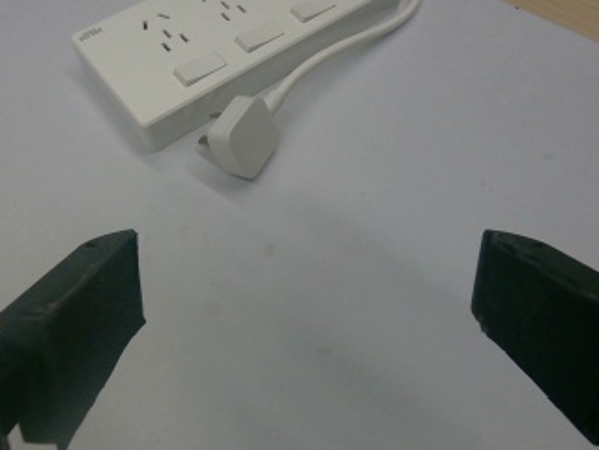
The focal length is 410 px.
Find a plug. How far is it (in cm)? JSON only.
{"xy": [240, 139], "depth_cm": 21.3}
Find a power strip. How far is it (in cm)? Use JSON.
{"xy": [176, 55], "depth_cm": 24.1}
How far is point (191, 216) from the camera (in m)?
0.225
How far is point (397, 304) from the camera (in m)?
0.209
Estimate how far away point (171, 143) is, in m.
0.244
